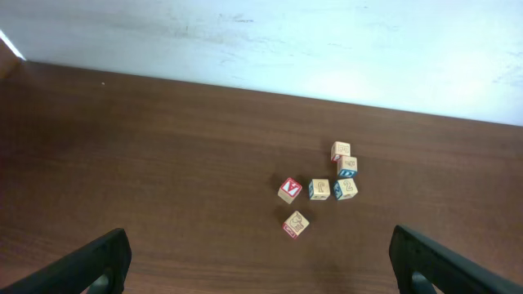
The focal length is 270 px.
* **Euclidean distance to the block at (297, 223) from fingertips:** 14 inches
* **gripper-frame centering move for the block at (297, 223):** right: 2 inches, down: 9 inches
